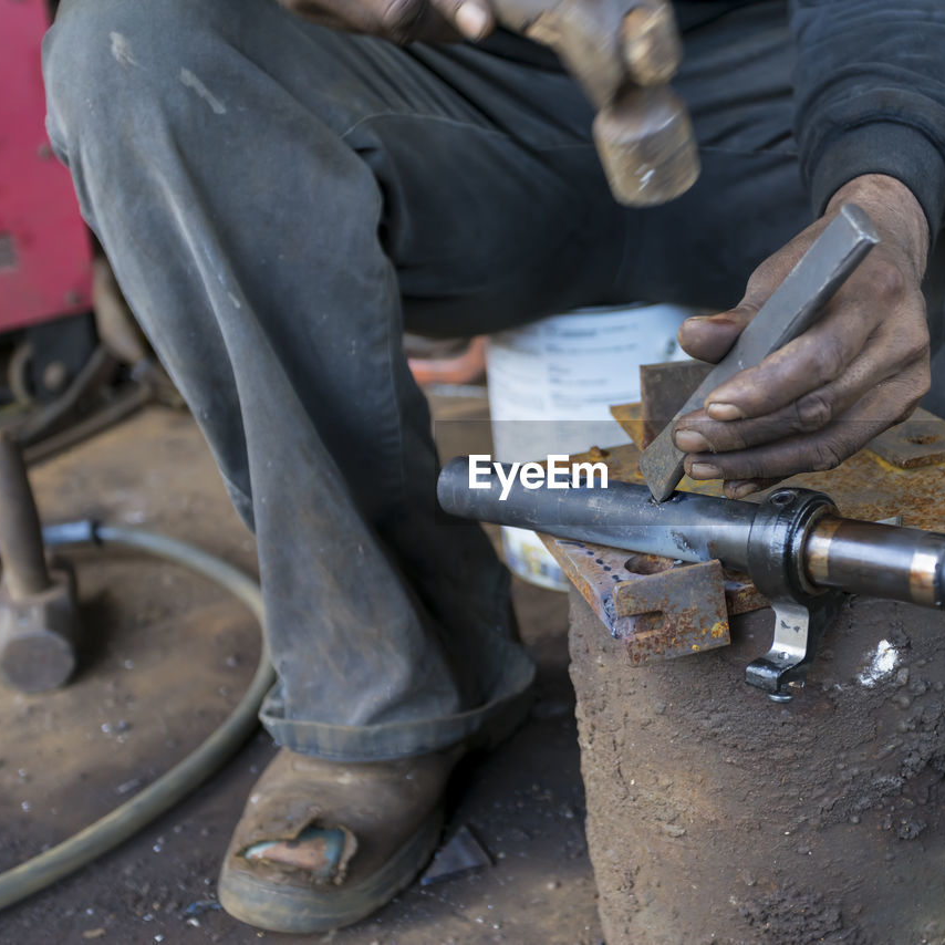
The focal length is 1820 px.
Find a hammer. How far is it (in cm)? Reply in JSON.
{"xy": [24, 581], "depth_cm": 142.7}
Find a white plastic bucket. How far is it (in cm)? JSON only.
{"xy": [568, 395], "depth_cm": 135.7}
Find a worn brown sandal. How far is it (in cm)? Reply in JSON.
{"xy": [330, 839], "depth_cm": 113.2}
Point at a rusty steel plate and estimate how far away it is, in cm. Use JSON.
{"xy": [860, 489], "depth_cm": 98.4}
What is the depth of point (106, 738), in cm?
135.6
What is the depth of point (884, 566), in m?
0.856
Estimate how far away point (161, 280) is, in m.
1.065
